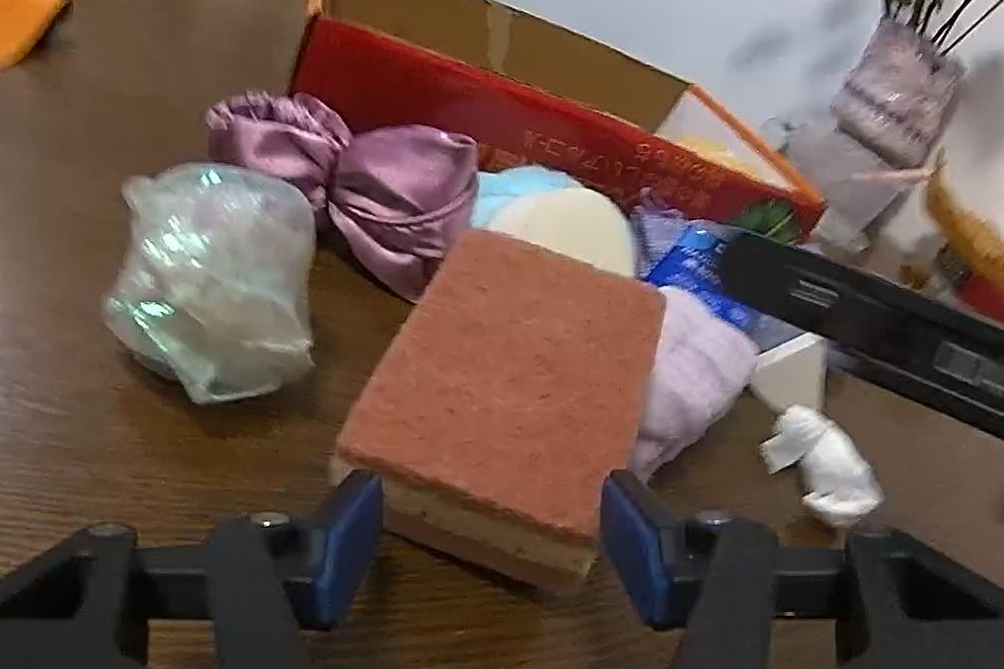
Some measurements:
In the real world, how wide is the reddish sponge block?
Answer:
~6.8 centimeters
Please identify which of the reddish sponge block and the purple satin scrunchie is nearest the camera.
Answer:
the reddish sponge block
